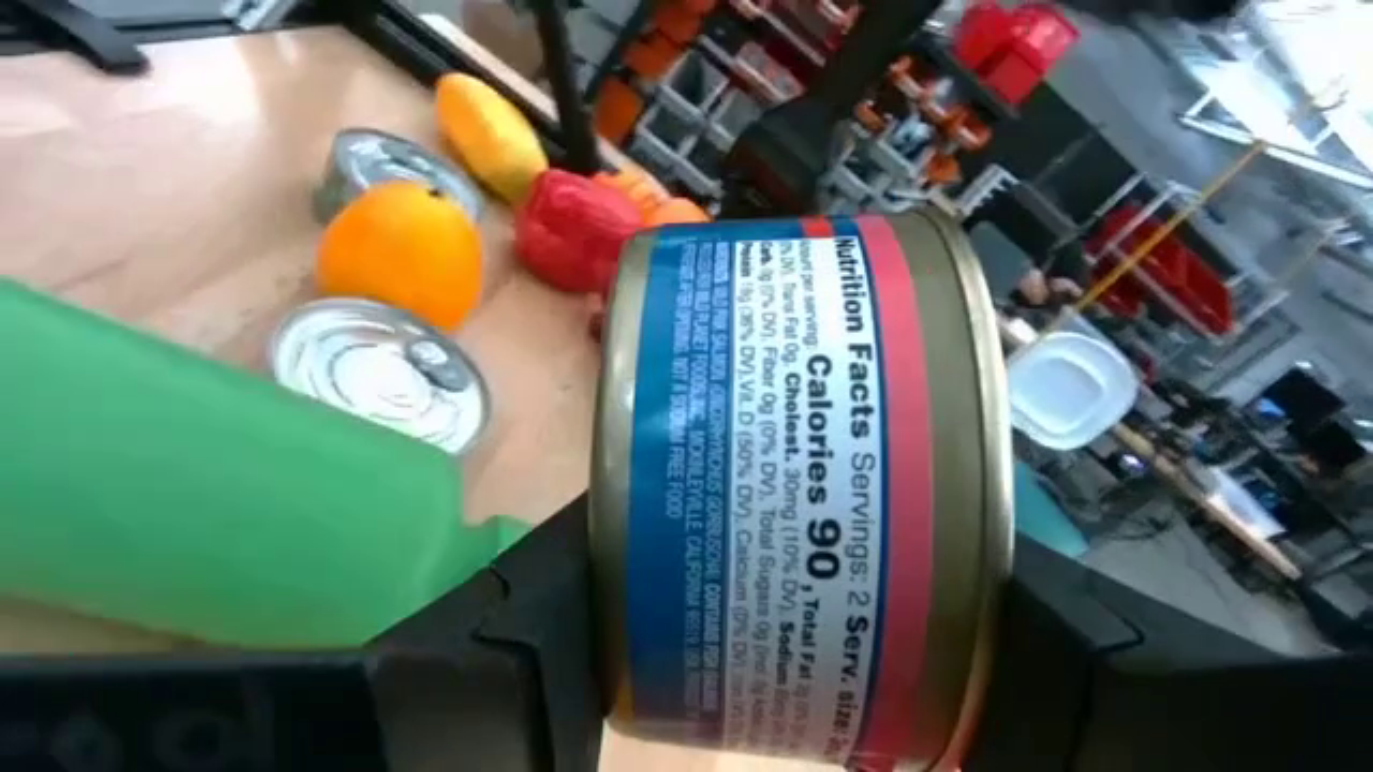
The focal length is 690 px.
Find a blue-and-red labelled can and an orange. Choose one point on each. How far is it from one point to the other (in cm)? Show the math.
Blue-and-red labelled can: pixel (803, 453), depth ≈ 7.5 cm
Orange: pixel (402, 239), depth ≈ 29.7 cm
Difference in the image plane ≈ 15.4 cm
Depth difference = 29.7 - 7.5 = 22.2 cm
Straight-line distance = √(difference in the image plane² + depth difference²) = √(15.4² + 22.2²) = 27.0 cm
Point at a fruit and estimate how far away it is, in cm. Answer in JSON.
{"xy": [488, 131], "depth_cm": 47.7}
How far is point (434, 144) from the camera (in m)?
0.494
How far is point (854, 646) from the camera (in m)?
0.076
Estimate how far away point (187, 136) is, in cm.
34.3
